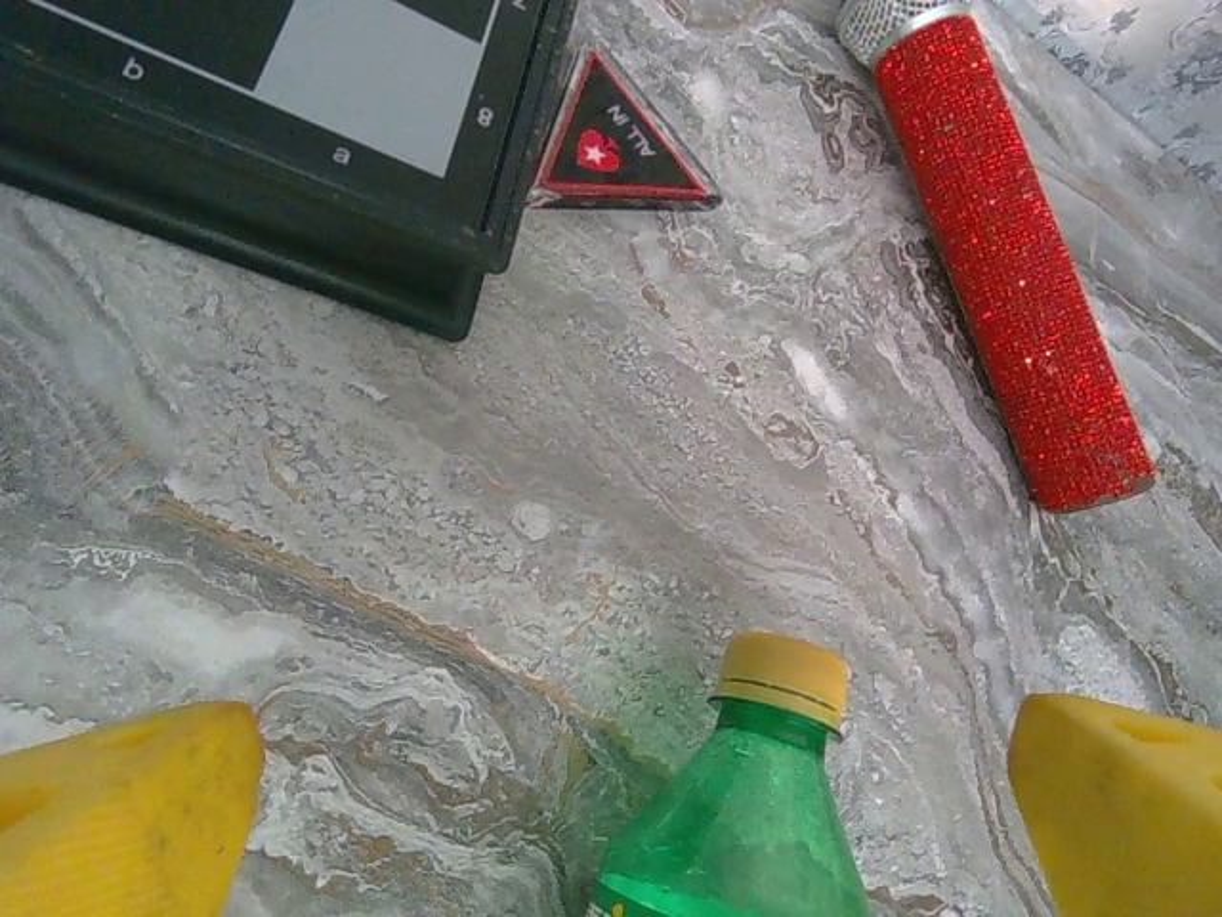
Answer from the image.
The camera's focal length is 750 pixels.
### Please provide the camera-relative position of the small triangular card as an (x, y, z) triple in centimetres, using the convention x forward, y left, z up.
(23.4, 0.2, 9.7)

